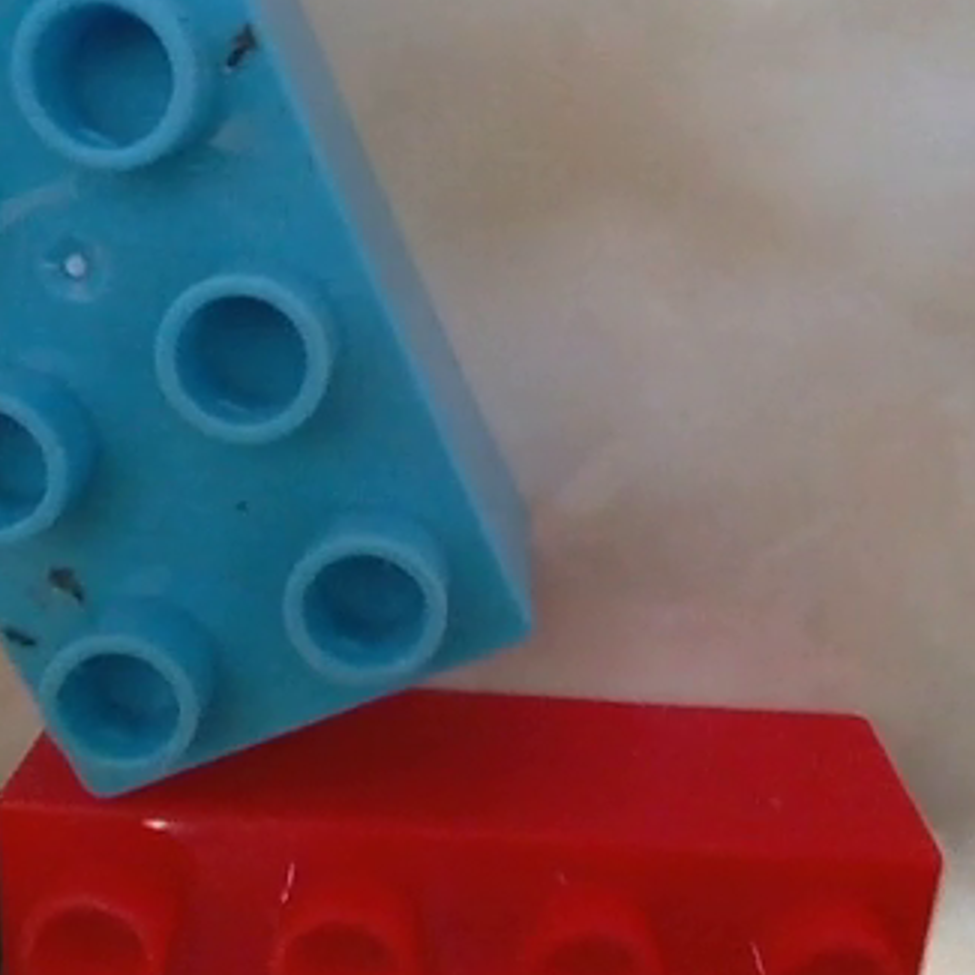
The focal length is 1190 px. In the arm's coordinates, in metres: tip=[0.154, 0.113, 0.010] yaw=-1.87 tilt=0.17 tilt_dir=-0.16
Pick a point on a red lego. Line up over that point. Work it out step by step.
Red lego: at (472, 844)
Spot straight below the gripper: (509, 866)
Offset right in the picture ≈ -0.002 m
Offset up in the picture ≈ 0.012 m
Picture right, in the arm's axes = (cos(yaw), sin(yaw)) = (cos(-1.87), sin(-1.87)) = (-0.295, -0.956)
Picture up, in the arm's axes = (-sin(yaw), cos(yaw)) = (0.956, -0.295)
Move = offset right × picture right + offset up × picture up = -0.002 × (-0.295, -0.956) + 0.012 × (0.956, -0.295) = (0.012, -0.002) m
Target = tip + move = (0.154, 0.113) + (0.012, -0.002) = (0.166, 0.111) m
Length of the move = √(0.012² + (-0.002)²) = 0.012 m
Already lined up (within 0.02 m)? 0.012 < 0.02, so yes
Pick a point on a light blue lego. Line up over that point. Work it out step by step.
Light blue lego: at (52, 229)
Spot straight below the gripper: (509, 866)
Offset right in the picture ≈ -0.025 m
Offset up in the picture ≈ 0.052 m
Picture right, in the arm's axes = (cos(yaw), sin(yaw)) = (cos(-1.87), sin(-1.87)) = (-0.295, -0.956)
Picture up, in the arm's axes = (-sin(yaw), cos(yaw)) = (0.956, -0.295)
Move = offset right × picture right + offset up × picture up = -0.025 × (-0.295, -0.956) + 0.052 × (0.956, -0.295) = (0.057, 0.009) m
Target = tip + move = (0.154, 0.113) + (0.057, 0.009) = (0.211, 0.122) m
Length of the move = √(0.057² + 0.009²) = 0.058 m
Already lined up (within 0.02 m)? 0.058 ≥ 0.02, so no
